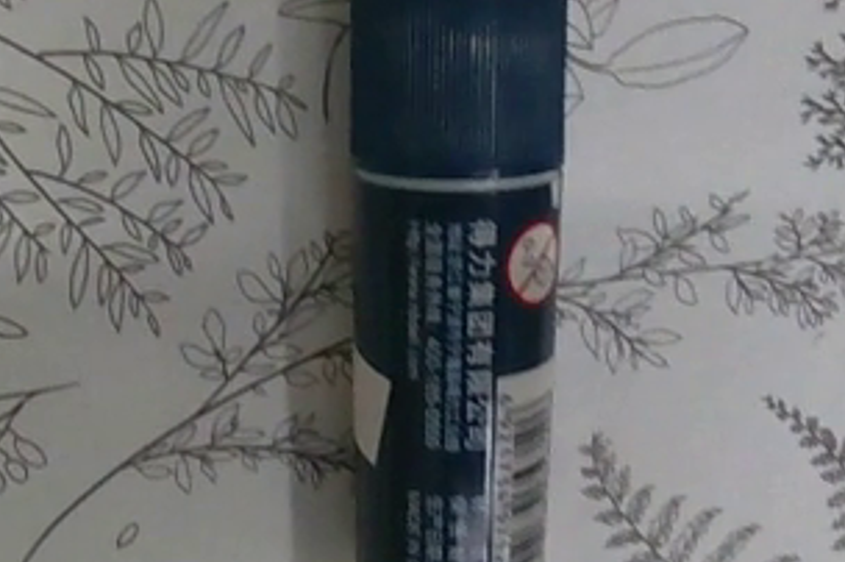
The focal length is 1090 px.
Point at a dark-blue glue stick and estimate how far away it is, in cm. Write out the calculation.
Pixel: (457, 45)
Endpoints: (357, 342), (554, 342)
Size in the image = 554 - 357 = 197 px
Real size ≈ 2.3 cm
Depth = focal length × real size / size in the image = 1090 × 2.3 / 197 = 12.7 cm
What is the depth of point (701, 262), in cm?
15.5
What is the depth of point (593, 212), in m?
0.15
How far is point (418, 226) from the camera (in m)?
0.12
